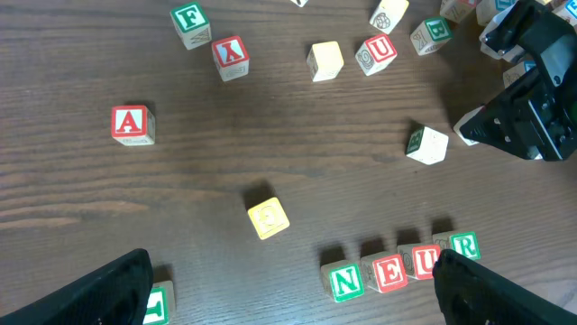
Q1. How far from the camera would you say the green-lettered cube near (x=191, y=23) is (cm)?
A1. About 29.4 cm

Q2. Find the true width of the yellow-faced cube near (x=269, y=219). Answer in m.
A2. About 0.030 m

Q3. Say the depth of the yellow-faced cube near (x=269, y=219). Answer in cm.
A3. About 26.9 cm

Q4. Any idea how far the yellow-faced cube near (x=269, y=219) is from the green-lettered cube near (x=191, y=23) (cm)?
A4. About 21.1 cm

